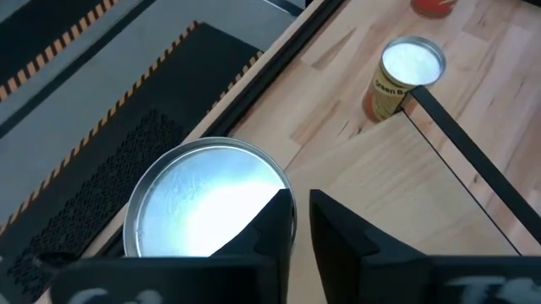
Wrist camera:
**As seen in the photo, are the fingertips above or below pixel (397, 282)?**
Above

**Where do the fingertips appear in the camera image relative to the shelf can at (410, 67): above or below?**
Below

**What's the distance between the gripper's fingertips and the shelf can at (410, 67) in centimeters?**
Roughly 25.8 cm

